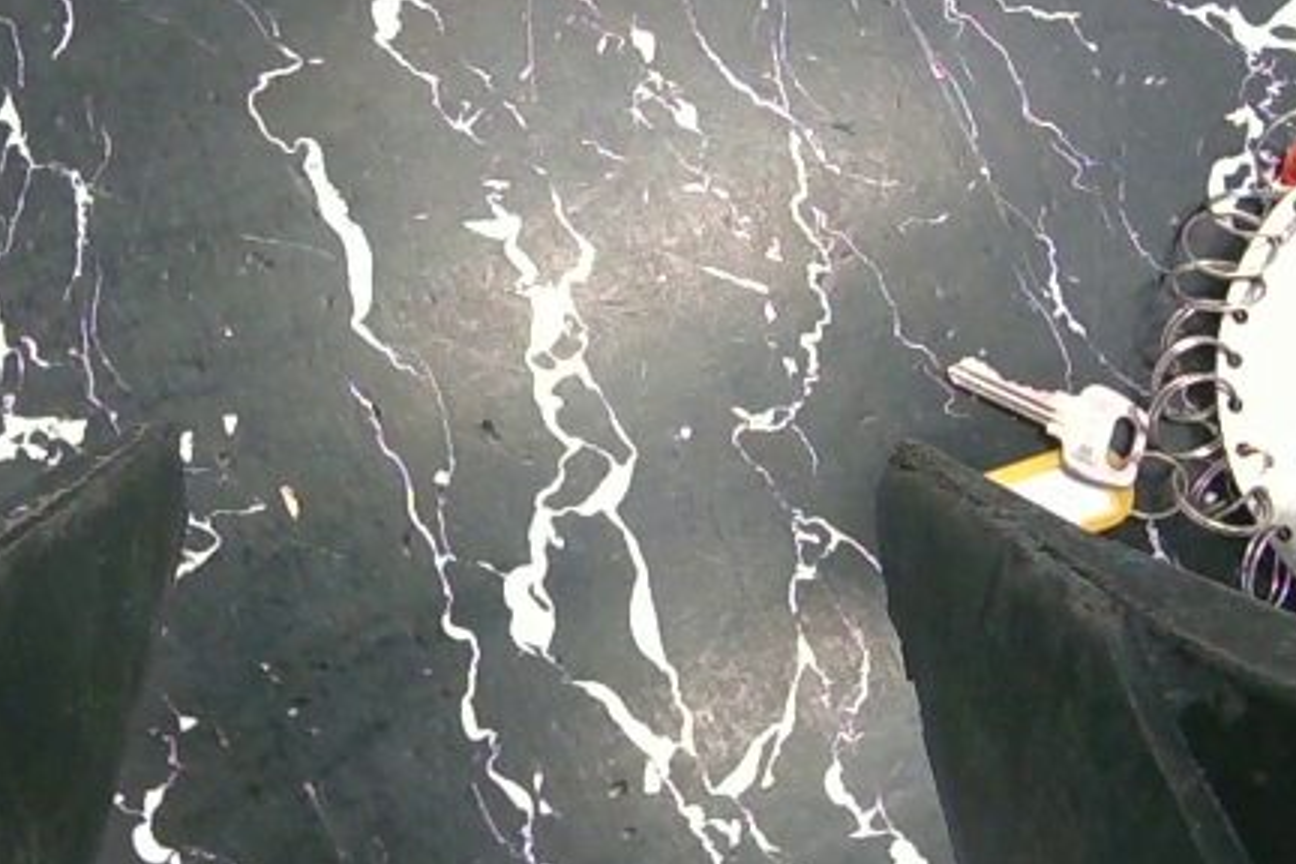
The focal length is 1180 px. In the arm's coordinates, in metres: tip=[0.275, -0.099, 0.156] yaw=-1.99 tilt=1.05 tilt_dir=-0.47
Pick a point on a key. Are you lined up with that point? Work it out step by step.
Key: pixel (1096, 427)
Going straight down, the gripper lands at: (473, 485)
Error right in the image ≈ 0.157 m
Error up in the image ≈ 0.015 m
Image right, in the arm's axes = (cos(yaw), sin(yaw)) = (cos(-1.99), sin(-1.99)) = (-0.407, -0.913)
Image up, in the arm's axes = (-sin(yaw), cos(yaw)) = (0.913, -0.407)
Move = error right × image right + error up × image up = 0.157 × (-0.407, -0.913) + 0.015 × (0.913, -0.407) = (-0.050, -0.149) m
New position = tip + move = (0.275, -0.099) + (-0.050, -0.149) = (0.225, -0.248) m
Distance to move = √((-0.050)² + (-0.149)²) = 0.157 m
Lined up (within 0.02 m)? 0.157 ≥ 0.02, so no
